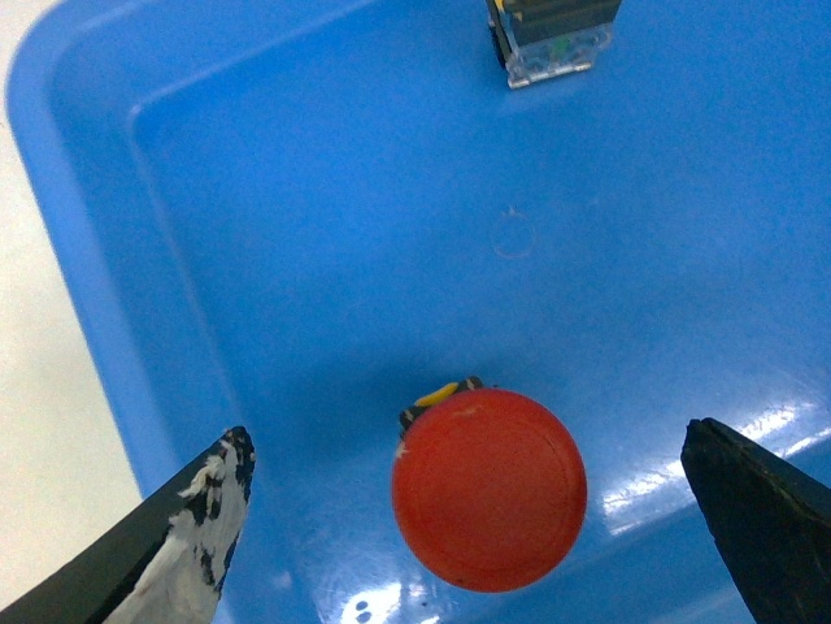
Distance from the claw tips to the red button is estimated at 0.010 m.
